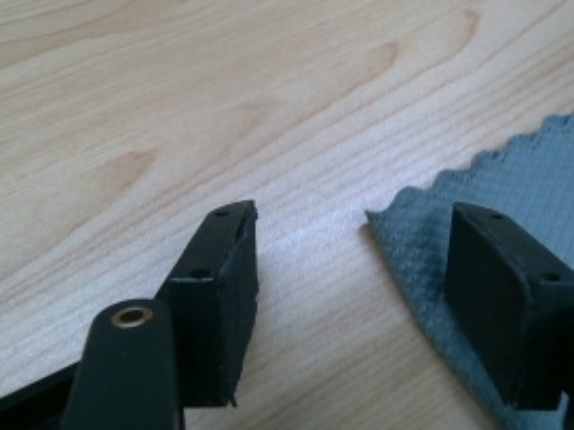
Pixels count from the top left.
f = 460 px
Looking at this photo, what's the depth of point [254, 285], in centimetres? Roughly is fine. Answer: ~10 centimetres
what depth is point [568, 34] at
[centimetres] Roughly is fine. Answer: ~15 centimetres
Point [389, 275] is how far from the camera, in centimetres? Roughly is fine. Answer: ~10 centimetres
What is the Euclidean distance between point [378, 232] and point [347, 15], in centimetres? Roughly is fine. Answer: ~8 centimetres
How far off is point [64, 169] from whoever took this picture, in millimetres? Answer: ~125 millimetres
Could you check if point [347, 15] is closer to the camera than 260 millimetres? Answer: yes
